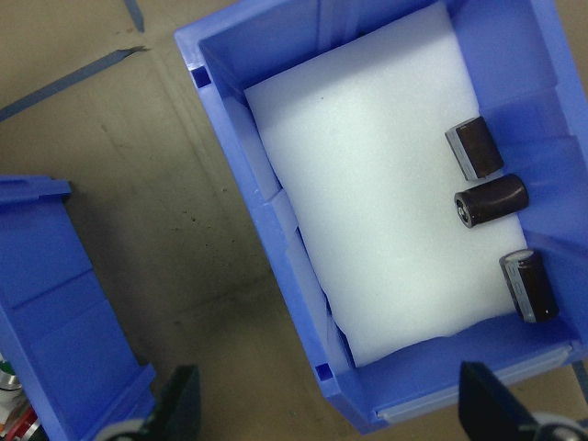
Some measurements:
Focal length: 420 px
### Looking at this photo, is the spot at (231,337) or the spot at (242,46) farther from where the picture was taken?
the spot at (231,337)

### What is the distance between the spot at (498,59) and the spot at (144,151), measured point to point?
0.294 m

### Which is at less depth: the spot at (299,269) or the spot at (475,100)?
the spot at (299,269)

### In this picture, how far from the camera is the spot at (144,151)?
0.383 m

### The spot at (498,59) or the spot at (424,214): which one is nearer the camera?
the spot at (498,59)

